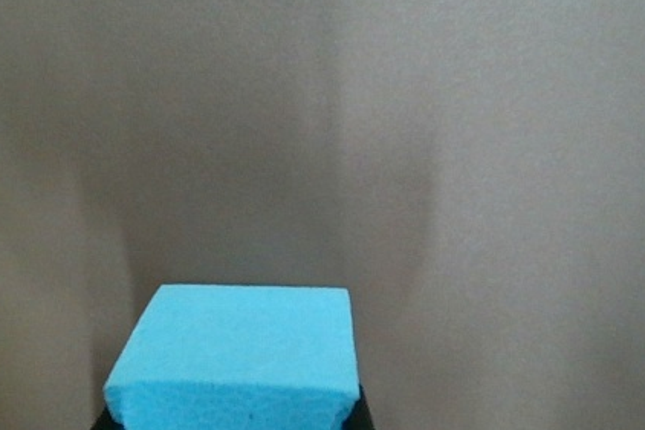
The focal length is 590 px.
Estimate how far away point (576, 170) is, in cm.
17.1
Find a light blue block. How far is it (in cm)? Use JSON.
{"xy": [231, 389], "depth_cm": 13.4}
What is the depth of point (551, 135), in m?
0.169
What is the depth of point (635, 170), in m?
0.169
